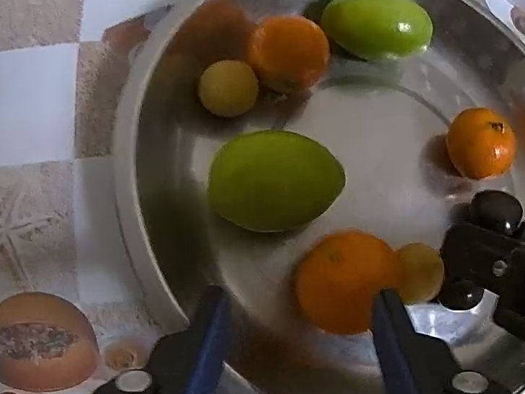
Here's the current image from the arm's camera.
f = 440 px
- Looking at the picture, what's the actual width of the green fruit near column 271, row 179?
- The real width of the green fruit near column 271, row 179 is roughly 2 inches.
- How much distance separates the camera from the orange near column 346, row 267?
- The z-distance from the camera to the orange near column 346, row 267 is 6 inches.
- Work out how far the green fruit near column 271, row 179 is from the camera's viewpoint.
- The camera depth at the green fruit near column 271, row 179 is 6 inches.
